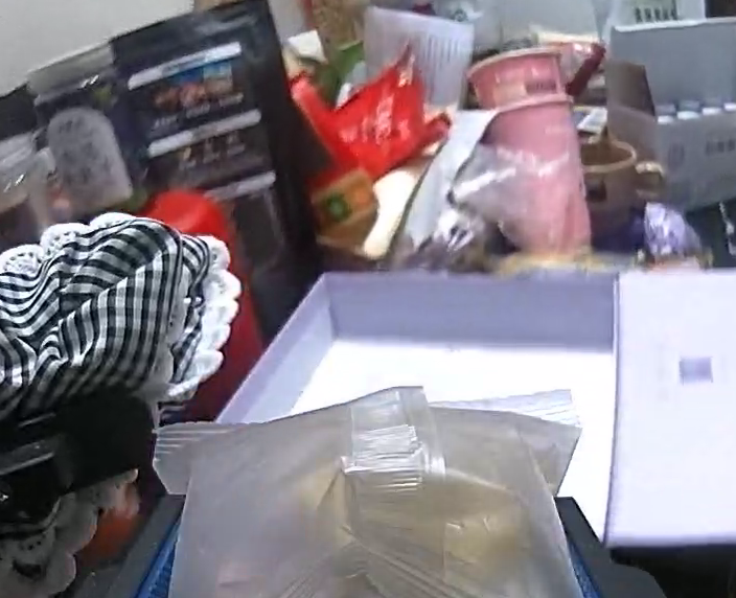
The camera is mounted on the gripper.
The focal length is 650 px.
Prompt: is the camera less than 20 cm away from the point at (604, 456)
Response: No

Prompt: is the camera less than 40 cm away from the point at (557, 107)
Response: No

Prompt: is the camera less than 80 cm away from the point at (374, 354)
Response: Yes

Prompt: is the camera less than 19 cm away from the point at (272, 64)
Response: No

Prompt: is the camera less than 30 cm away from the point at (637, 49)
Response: No

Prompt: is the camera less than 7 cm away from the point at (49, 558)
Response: No

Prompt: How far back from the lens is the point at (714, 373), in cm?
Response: 30.4 cm

